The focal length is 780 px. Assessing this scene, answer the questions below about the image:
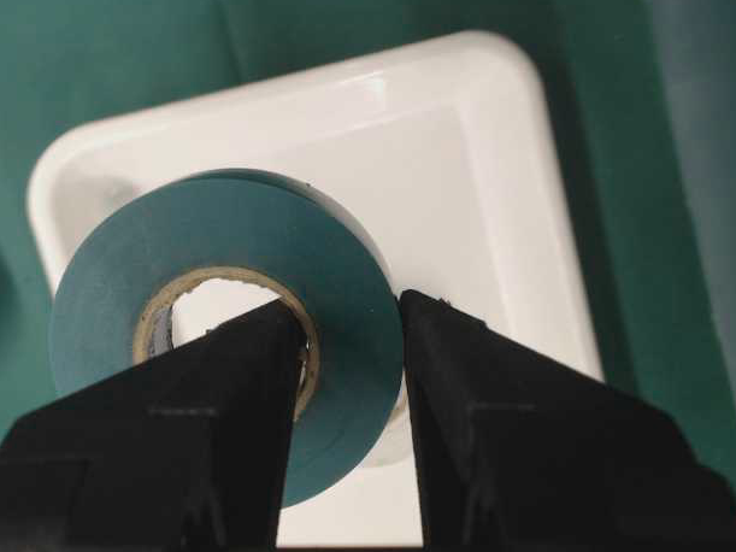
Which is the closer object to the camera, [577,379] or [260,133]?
[577,379]

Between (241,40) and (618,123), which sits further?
(618,123)

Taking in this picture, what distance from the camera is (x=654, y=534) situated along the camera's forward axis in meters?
0.078

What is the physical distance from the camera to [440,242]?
388mm

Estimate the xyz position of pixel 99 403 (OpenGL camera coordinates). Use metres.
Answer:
(-0.032, -0.015, -0.091)

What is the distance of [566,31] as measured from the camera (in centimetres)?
38.8

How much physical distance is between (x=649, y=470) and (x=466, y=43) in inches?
11.32

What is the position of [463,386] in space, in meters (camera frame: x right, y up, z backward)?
(0.012, -0.014, -0.098)

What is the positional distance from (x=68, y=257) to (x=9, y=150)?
6.4 centimetres

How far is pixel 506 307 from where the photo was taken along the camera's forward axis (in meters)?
0.396

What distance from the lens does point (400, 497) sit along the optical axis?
0.392 m

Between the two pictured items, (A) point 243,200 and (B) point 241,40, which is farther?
(B) point 241,40

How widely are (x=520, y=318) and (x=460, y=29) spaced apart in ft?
0.472

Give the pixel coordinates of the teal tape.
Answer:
(224, 312)

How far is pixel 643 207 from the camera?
1.330ft

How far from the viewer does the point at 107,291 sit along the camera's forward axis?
140 millimetres

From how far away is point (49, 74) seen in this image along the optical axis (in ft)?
1.145
